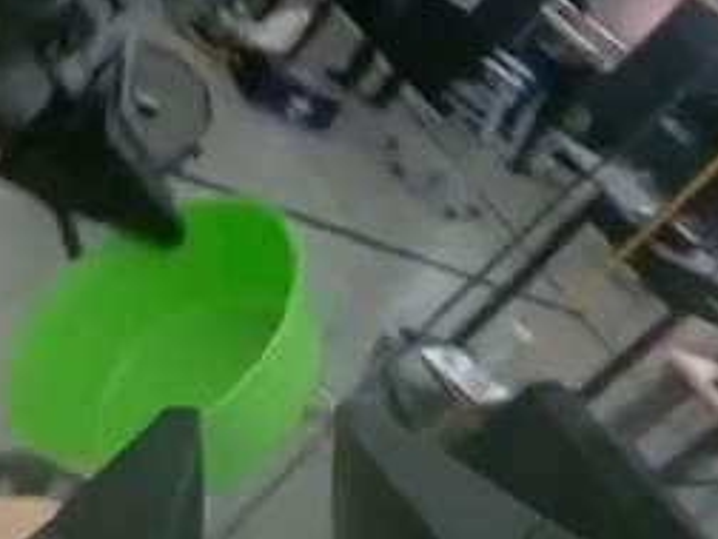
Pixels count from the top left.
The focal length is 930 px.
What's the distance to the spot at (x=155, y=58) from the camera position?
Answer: around 2.691 m
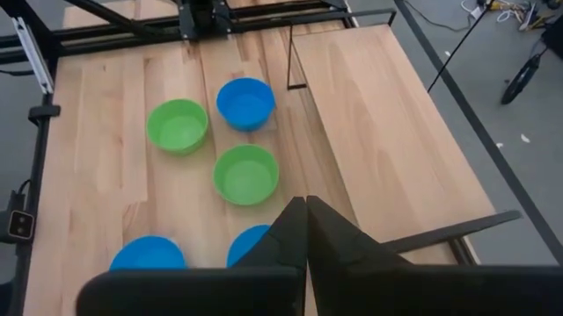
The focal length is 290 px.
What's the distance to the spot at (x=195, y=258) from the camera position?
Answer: around 0.488 m
